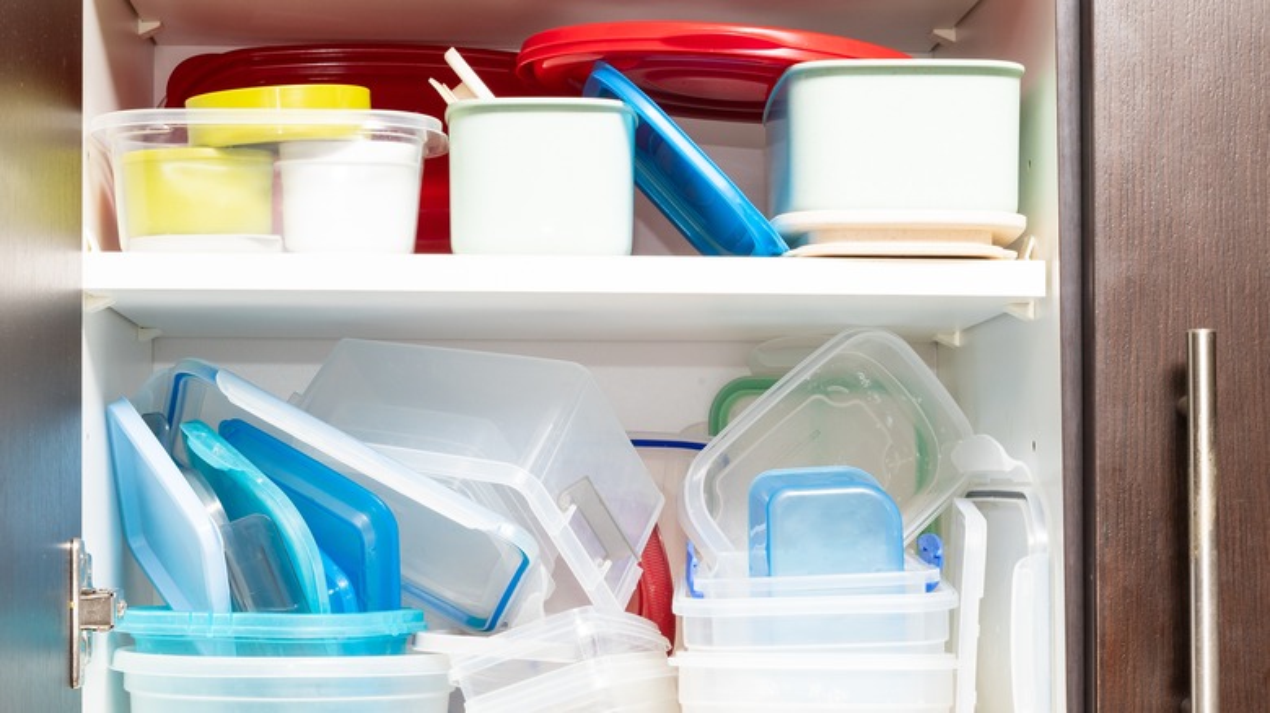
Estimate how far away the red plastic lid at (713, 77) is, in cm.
142.2
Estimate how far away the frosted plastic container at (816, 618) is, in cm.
137.9
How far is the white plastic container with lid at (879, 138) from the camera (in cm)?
137.6
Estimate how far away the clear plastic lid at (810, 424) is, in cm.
151.3
